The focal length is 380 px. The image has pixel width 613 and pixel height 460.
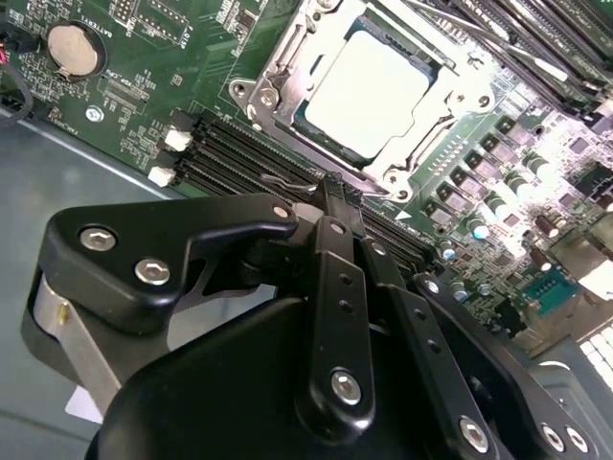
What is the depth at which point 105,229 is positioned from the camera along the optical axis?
7.7 centimetres

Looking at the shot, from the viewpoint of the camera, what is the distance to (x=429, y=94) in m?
0.16

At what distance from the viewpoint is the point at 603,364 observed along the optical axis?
182mm

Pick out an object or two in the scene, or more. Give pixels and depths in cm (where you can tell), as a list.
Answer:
- thin wire lever [287, 185]
- cpu [369, 91]: 16.0 cm

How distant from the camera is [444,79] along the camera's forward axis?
0.16 meters

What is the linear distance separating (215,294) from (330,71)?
10.4 centimetres

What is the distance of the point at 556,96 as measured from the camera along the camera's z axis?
165 mm

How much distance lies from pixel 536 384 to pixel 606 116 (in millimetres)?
126

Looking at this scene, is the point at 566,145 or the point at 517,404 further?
the point at 566,145

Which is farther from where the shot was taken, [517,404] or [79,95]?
[79,95]

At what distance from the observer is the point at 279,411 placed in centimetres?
6.1

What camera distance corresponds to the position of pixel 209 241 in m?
0.09

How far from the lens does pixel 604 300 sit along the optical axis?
194 millimetres

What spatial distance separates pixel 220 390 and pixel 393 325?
4.6cm

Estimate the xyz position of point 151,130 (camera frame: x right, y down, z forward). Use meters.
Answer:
(-0.072, -0.046, 0.179)

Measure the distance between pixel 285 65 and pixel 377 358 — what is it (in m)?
0.12

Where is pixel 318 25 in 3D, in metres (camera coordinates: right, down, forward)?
(0.005, -0.080, 0.149)

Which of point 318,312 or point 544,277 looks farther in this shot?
point 544,277
